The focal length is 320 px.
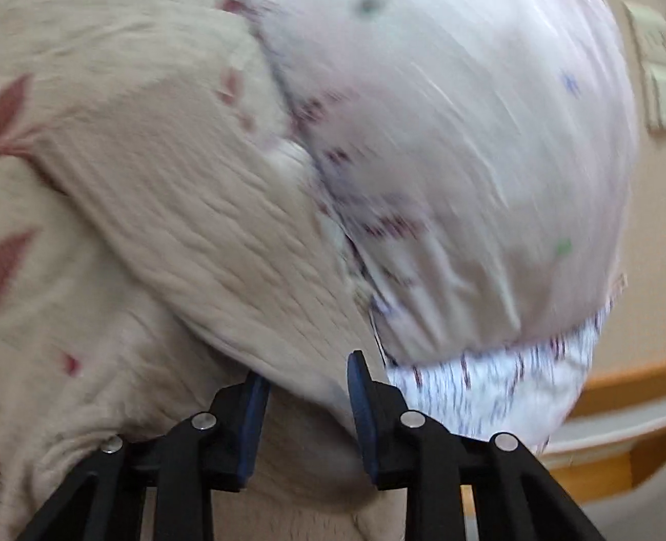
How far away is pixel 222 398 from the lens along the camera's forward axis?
8.5 cm

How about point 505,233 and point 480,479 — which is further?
point 505,233

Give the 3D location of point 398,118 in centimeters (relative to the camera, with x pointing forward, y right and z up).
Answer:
(16.0, 3.7, 8.6)

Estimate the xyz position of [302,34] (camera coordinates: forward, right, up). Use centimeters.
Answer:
(14.1, -1.5, 13.4)

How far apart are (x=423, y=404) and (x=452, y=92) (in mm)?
342

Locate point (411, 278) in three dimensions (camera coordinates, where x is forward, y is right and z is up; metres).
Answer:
(0.242, 0.062, -0.006)

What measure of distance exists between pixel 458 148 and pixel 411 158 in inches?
1.14

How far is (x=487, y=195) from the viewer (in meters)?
0.179

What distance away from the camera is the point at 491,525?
47mm

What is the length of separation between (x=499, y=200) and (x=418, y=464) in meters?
0.172

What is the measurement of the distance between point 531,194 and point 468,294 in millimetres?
99

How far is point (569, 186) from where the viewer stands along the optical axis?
17.1 cm

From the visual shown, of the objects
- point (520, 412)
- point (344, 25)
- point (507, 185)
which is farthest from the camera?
point (520, 412)

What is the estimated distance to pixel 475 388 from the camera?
0.356 metres

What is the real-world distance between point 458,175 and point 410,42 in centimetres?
8.4

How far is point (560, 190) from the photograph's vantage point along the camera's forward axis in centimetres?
17.4

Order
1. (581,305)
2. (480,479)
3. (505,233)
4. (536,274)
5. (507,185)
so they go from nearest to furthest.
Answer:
(480,479) → (507,185) → (505,233) → (536,274) → (581,305)

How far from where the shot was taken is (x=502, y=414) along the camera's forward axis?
1.248 ft

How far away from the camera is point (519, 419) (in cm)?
39.5

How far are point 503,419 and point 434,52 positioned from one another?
468mm

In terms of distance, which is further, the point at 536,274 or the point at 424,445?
the point at 536,274

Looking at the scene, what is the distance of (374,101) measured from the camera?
0.514 feet
